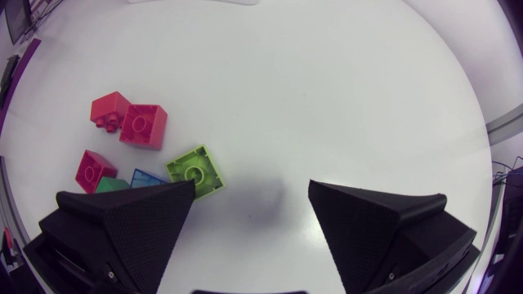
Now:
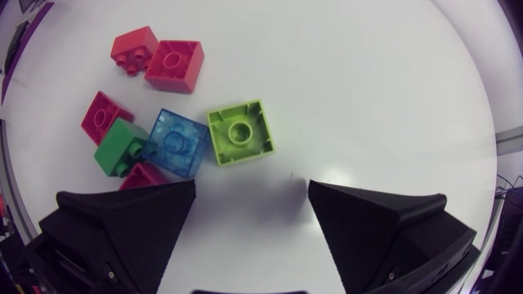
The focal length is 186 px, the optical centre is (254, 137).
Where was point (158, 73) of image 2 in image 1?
[130, 136]
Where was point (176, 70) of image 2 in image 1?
[143, 132]
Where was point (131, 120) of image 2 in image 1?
[114, 175]
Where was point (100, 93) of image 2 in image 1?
[86, 152]
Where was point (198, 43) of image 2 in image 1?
[158, 107]
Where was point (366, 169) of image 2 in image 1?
hidden
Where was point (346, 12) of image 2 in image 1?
[304, 42]
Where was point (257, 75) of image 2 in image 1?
[213, 128]
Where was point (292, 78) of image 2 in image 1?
[245, 127]
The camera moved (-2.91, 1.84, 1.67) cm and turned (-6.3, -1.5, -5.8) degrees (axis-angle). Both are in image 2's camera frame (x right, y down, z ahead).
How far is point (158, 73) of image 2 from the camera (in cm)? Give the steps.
In image 1: (130, 136)
Lens distortion: too large to triangulate
Depth by eye ≈ 11.3 cm
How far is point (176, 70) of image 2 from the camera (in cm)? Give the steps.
In image 1: (143, 132)
Lens distortion: too large to triangulate
Depth by eye ≈ 10.8 cm
